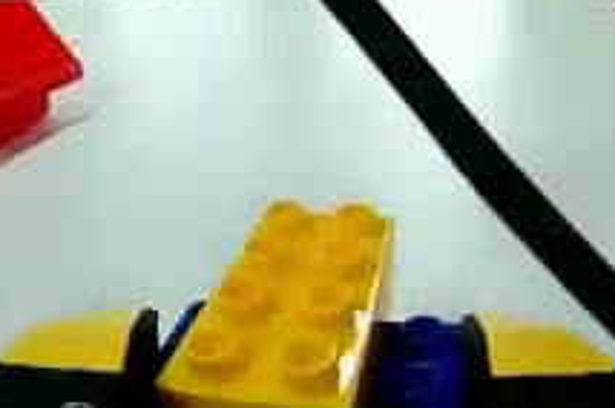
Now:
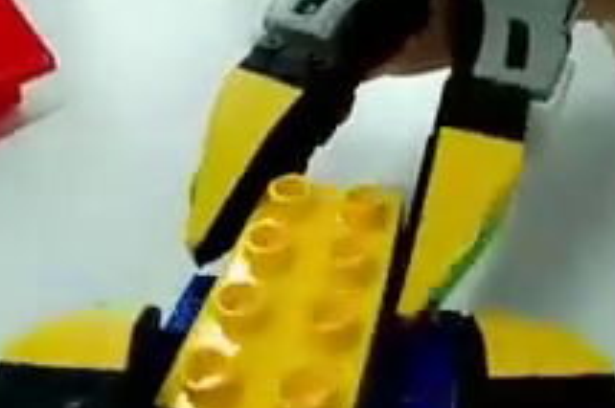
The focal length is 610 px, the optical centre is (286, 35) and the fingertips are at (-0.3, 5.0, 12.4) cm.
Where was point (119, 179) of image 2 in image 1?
[148, 182]
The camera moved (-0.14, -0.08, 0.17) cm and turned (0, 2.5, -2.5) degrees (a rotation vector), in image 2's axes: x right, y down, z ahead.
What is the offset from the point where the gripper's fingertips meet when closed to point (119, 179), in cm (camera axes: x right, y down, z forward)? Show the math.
Same point in image 1: (148, 182)
Lens distortion: small
With the camera's turn undone = (148, 182) rotated by (0, -2.5, 2.5) degrees = (113, 177)
Parallax in x = 113 - 119 = -6 px, too small to triangulate
Depth ≈ 26.4 cm
Right of the camera ≈ -7.6 cm
Down from the camera ≈ 6.6 cm
From the fingertips = (right, down, depth) - fingertips = (-7.6, 6.6, 26.4) - (-0.3, 5.0, 12.4) = (-7.3, 1.6, 14.0) cm
Between the fingers? no
